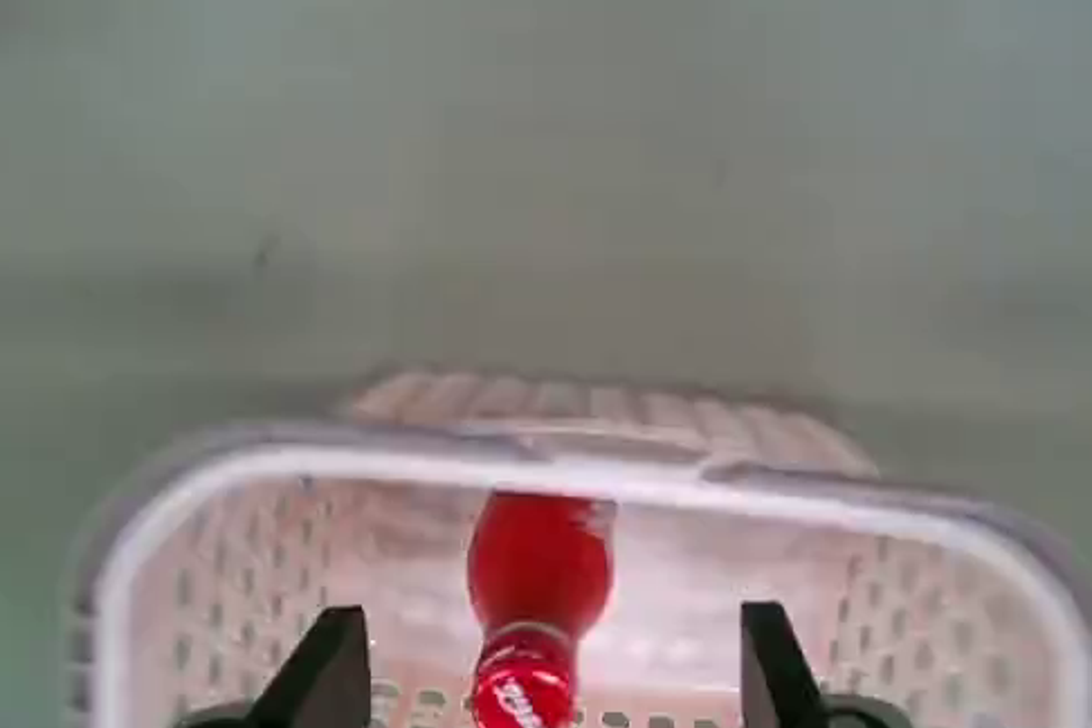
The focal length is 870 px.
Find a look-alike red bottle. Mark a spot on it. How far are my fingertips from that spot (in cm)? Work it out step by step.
Where the fingertips would meet: pixel (559, 625), depth: about 15.6 cm
Look-alike red bottle: pixel (542, 565), depth: about 29.8 cm
Forward = object depth - fingertip depth = 29.8 - 15.6 = 14.2 cm
Right of the fingertips: about -1.4 cm
Down from the fingertips: about 2.9 cm
Total distance = sqrt(forward^2 + right^2 + down^2) = sqrt(14.2^2 + (-1.4)^2 + 2.9^2) = 14.6 cm
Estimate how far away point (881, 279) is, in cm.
39.4
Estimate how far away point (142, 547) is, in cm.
24.2
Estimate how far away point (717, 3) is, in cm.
36.4
